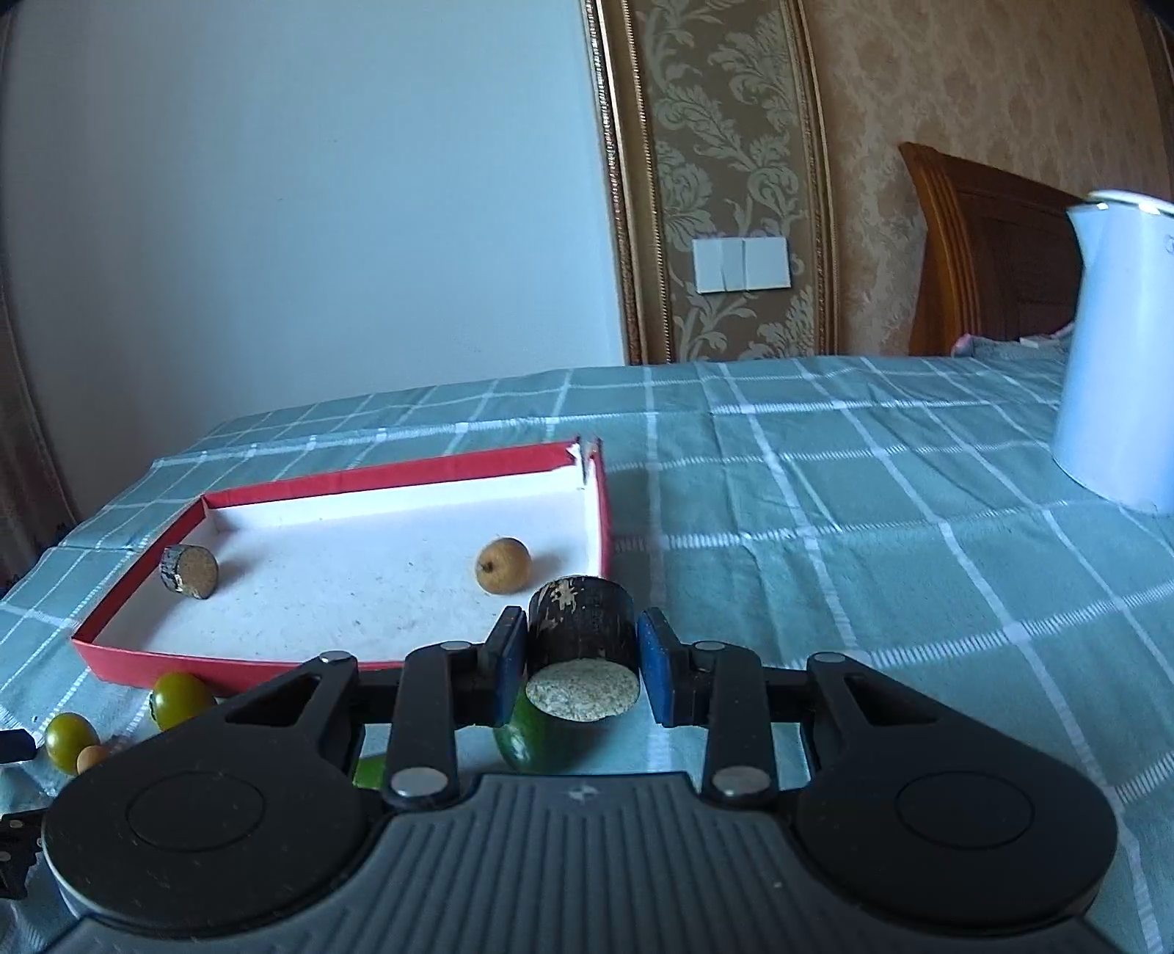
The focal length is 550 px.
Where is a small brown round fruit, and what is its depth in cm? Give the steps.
Pixel: (503, 564)
Edges: (503, 538), (503, 594)
Apparent size = 594 - 538 = 56 px
Actual size ~ 2.9 cm
Distance from the camera = focal length * actual size / apparent size = 550 * 2.9 / 56 = 28.5 cm
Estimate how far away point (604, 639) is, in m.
0.131
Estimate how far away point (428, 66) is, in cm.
67.4
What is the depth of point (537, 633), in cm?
13.8
